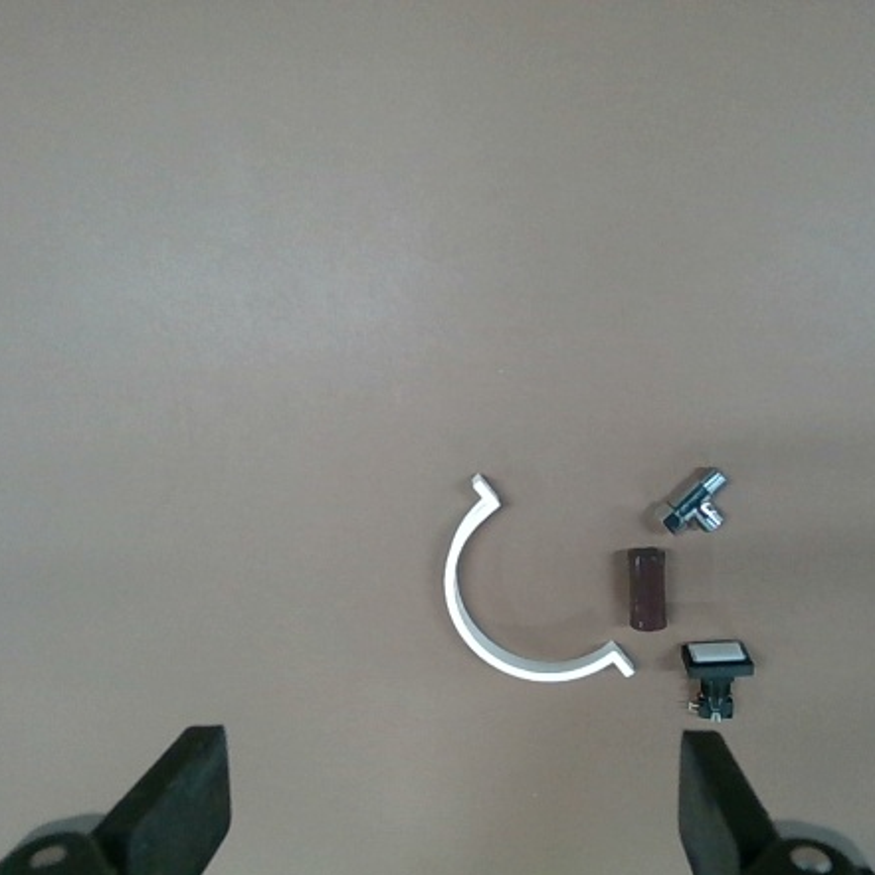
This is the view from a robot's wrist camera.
Distance from the fingertips to the brown cylinder: 442 mm.
